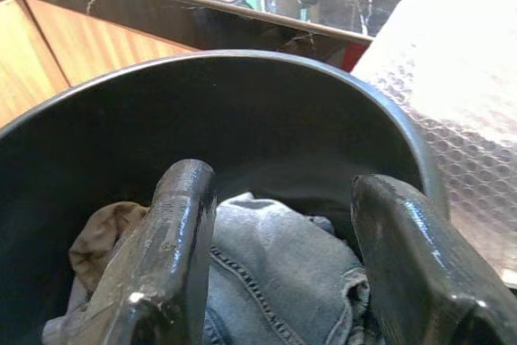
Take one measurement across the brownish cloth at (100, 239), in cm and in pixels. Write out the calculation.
Actual size ≈ 7.8 cm
Opposite edges: (76, 276), (127, 201)
Size in the image = √((127 - 76)² + (276 - 201)²) = 91 px
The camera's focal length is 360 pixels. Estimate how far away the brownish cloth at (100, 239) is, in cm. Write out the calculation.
Depth = focal length × actual size / size in the image = 360 × 7.8 / 91 = 30.9 cm
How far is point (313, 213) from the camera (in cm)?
35.0
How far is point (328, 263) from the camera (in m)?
0.300
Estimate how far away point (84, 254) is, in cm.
32.2
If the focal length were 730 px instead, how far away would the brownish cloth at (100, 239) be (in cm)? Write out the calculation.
Depth = focal length × actual size / size in the image = 730 × 7.8 / 91 = 62.6 cm
